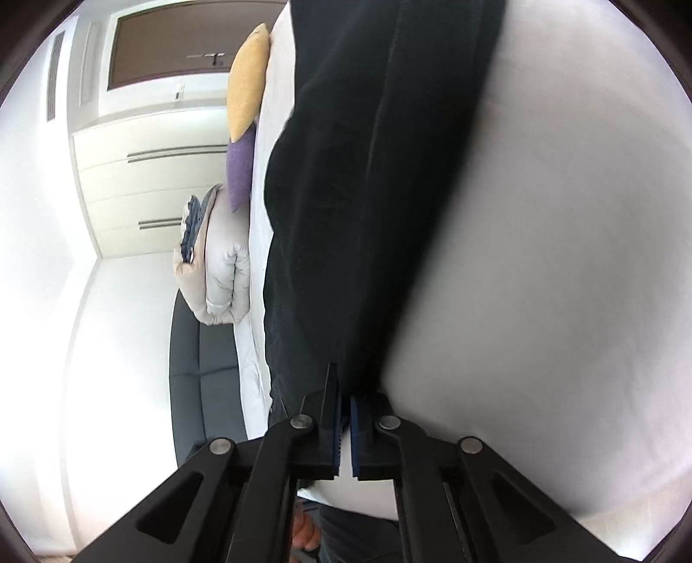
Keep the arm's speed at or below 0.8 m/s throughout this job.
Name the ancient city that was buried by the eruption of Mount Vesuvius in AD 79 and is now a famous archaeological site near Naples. Pompeii
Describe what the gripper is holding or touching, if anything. The gripper is pinching a piece of black fabric.
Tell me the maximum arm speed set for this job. The maximum arm speed is 0.8 m/s.
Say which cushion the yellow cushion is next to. The yellow cushion is next to a purple cushion.
How far is the spot at column 203, row 368 from me, looking through this camera? I need it in feet. 5.8
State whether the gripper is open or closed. Nearly fully closed
What's the length of the vector from the spot at column 203, row 368 to the wardrobe at column 143, row 173? I need it in feet. 7.2
